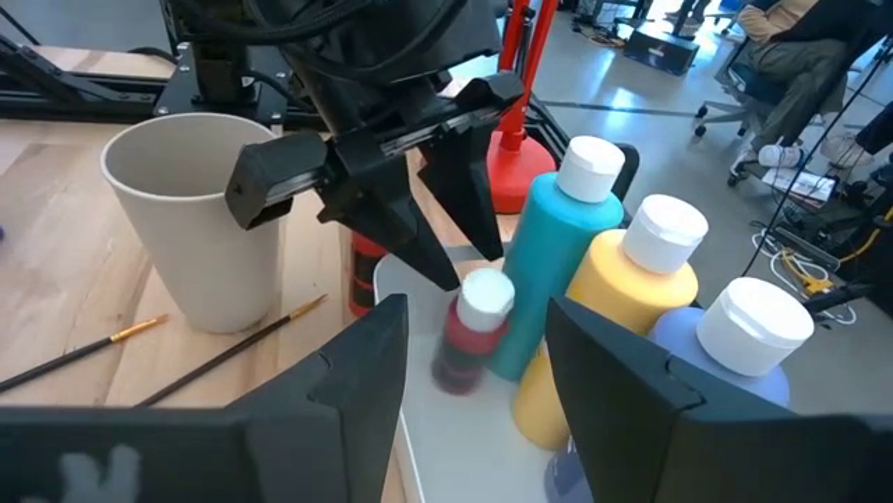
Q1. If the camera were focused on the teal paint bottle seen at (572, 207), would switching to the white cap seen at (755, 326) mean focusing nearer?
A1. yes

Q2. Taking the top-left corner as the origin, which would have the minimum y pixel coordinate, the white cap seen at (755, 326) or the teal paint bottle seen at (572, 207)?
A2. the teal paint bottle

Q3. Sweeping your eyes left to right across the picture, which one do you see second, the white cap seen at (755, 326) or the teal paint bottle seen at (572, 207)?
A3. the white cap

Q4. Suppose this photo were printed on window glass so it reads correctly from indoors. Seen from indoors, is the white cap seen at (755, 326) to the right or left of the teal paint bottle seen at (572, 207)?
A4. right

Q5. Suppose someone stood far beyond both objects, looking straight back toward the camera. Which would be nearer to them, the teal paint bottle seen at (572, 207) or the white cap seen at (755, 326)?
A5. the teal paint bottle

